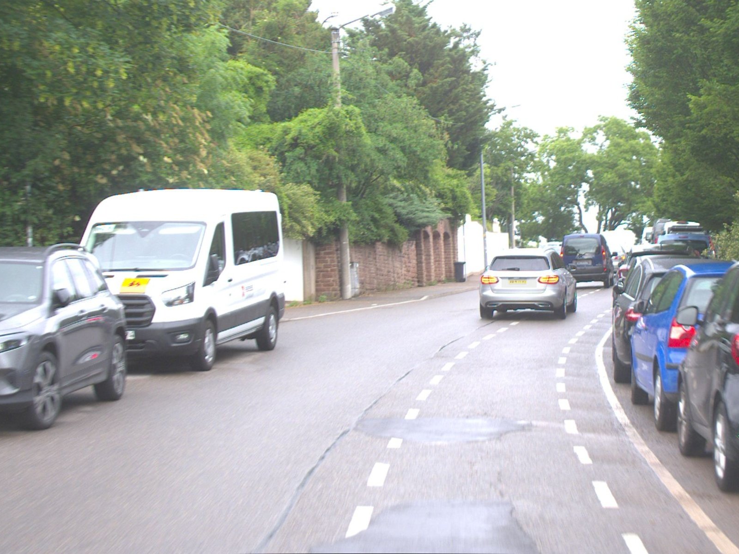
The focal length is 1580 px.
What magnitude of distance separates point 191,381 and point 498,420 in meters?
5.72

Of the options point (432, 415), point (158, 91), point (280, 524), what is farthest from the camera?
point (158, 91)

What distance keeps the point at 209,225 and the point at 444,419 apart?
290 inches

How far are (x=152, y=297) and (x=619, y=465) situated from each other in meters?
9.90

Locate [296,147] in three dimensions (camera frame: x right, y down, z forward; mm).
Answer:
(-2276, -3998, 49127)

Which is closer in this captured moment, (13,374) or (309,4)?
(13,374)

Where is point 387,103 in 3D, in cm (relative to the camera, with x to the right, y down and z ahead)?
(60, -582, 5350)

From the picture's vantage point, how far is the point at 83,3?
27.8 meters

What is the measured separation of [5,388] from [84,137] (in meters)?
15.3

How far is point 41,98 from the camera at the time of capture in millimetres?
26325

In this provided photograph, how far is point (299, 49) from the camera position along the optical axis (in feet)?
188

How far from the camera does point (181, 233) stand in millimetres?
21625

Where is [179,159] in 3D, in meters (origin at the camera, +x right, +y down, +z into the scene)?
(-3.44, -2.12, 28.67)

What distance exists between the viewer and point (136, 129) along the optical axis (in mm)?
28553

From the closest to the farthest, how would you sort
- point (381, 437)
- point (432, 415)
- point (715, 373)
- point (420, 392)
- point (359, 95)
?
point (715, 373)
point (381, 437)
point (432, 415)
point (420, 392)
point (359, 95)

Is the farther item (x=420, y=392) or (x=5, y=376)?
(x=420, y=392)

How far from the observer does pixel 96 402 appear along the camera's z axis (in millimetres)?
16945

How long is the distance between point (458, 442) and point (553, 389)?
16.3ft

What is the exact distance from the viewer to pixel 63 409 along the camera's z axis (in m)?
14.3

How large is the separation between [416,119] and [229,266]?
109 feet

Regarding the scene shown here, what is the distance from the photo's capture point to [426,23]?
257 ft

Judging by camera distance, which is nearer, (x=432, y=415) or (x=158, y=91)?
(x=432, y=415)

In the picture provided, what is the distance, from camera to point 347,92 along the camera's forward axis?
159ft
